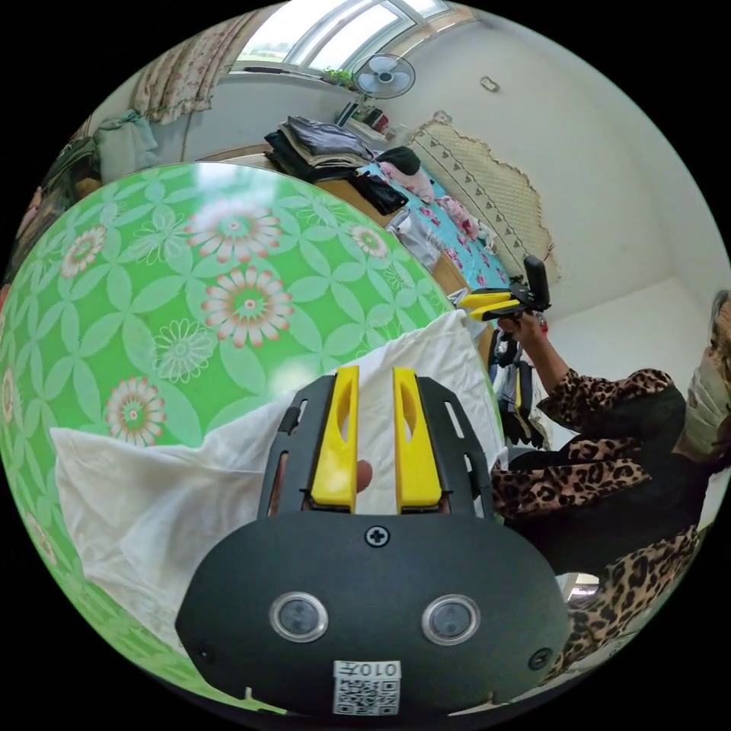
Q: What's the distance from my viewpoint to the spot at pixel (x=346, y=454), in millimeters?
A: 75 millimeters
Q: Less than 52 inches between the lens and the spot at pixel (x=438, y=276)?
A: Yes
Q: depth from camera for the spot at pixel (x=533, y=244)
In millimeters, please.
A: 1292 millimeters
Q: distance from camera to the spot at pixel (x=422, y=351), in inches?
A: 10.3 inches
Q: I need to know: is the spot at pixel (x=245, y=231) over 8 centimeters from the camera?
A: Yes
